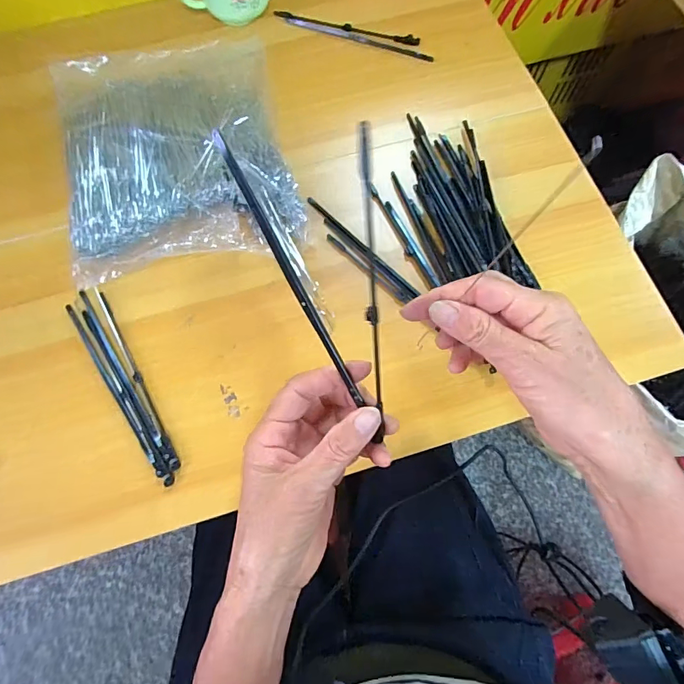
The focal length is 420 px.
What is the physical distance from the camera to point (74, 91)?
0.426 meters

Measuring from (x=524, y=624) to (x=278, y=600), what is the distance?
0.301 meters

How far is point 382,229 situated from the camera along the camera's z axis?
0.401 metres

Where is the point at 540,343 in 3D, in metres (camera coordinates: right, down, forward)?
(0.103, 0.001, 0.218)

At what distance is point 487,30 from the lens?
47.3 centimetres

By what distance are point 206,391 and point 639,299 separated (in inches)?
15.53

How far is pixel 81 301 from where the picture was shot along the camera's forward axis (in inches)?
15.13

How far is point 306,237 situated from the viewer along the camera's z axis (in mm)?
394

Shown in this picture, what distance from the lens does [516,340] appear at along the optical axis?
22.6 cm

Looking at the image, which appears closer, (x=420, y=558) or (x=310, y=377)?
(x=310, y=377)

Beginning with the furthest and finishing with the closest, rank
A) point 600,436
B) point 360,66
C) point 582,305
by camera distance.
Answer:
1. point 360,66
2. point 582,305
3. point 600,436

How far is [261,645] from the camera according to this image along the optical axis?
237 millimetres

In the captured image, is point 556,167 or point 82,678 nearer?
point 556,167

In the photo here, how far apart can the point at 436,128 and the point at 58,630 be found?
100.0 centimetres

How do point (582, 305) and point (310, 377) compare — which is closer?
point (310, 377)

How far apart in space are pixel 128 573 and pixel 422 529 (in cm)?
63.7

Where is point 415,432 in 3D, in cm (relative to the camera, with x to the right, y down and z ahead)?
(6.2, 7.5, 35.1)

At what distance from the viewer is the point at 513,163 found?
414 mm

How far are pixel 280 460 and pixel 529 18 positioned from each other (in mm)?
802

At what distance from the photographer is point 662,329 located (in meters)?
0.374

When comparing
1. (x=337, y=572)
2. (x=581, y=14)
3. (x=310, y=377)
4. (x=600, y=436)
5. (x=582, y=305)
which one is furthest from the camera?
(x=581, y=14)

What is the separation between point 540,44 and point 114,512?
0.918 m

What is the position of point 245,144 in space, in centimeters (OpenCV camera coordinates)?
(-9.5, -19.3, 41.2)
